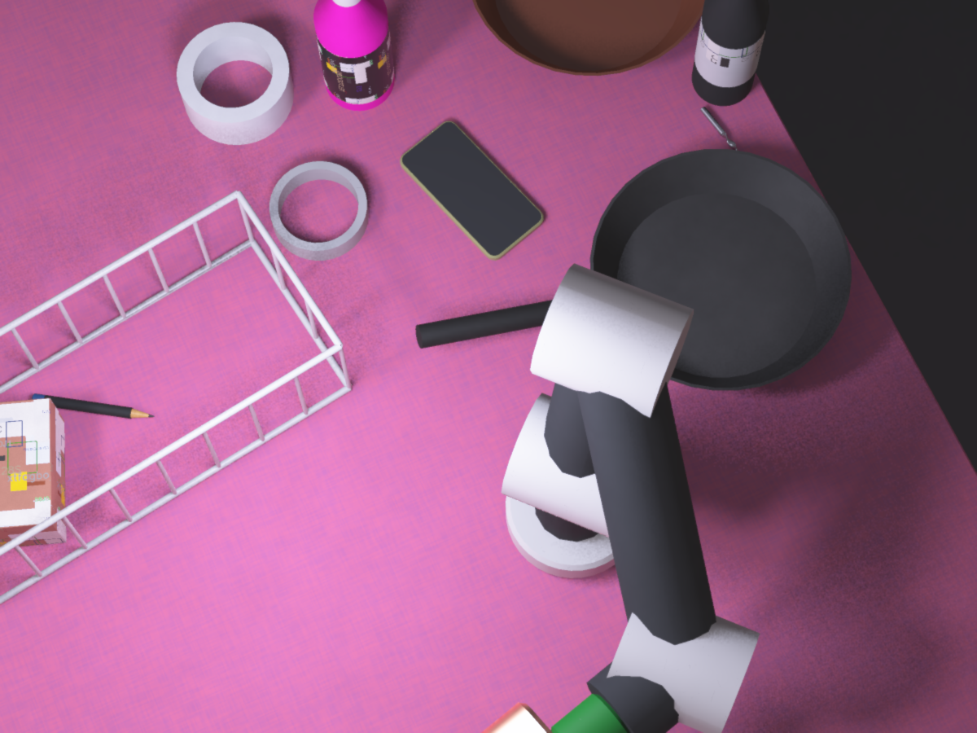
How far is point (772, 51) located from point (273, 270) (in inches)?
46.10

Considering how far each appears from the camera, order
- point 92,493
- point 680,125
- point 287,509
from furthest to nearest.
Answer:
point 680,125
point 287,509
point 92,493

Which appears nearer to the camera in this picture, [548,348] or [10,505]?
[548,348]

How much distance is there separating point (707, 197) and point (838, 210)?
0.88 m

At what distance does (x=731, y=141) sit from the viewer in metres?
2.02

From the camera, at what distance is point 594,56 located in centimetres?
205.7

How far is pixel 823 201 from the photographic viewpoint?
1.96 m

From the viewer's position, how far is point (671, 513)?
1645 mm

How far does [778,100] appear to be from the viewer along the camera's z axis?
2.90m

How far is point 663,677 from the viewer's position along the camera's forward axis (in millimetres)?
1664

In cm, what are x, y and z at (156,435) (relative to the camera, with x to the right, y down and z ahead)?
(-30.4, 6.3, 193.6)

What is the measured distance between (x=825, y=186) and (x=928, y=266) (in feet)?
0.58

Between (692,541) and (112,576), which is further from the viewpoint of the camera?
(112,576)

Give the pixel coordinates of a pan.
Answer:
(715, 264)

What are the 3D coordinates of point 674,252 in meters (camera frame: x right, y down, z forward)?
(0.175, -0.107, 1.987)

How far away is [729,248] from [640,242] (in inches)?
3.32

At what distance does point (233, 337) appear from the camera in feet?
6.46

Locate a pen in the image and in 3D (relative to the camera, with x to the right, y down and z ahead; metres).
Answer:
(94,407), at (-0.361, 0.038, 1.935)

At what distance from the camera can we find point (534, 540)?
186.3 cm
